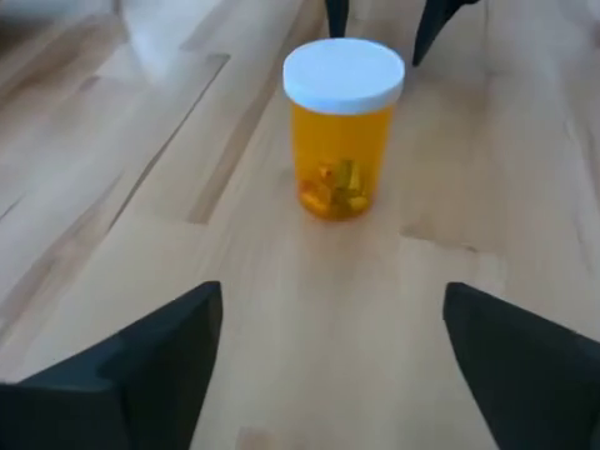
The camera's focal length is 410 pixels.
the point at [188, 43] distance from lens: 0.308 m
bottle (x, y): [341, 128]
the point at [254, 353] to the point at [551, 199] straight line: 0.159 m
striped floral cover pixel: not found
